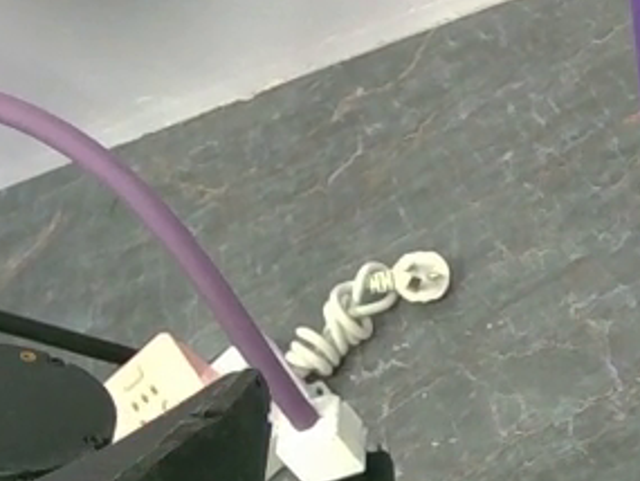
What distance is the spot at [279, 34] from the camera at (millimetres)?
Roughly 808 millimeters.
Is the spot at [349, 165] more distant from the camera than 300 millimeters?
Yes.
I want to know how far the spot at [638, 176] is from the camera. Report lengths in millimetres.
The camera is 571 millimeters from the spot at [638, 176].
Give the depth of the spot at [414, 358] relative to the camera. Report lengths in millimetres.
About 577 millimeters.
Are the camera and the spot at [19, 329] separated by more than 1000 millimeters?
No.
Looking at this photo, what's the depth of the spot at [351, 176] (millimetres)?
I'd say 703 millimeters.
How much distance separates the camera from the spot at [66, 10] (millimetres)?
Looks like 810 millimeters.
